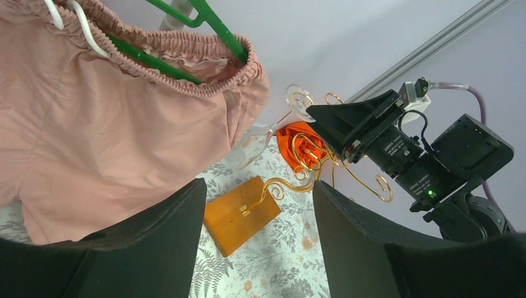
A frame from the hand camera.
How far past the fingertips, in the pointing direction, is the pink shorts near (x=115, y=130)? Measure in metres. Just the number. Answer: 0.157
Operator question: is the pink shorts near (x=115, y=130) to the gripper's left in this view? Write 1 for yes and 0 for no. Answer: 1
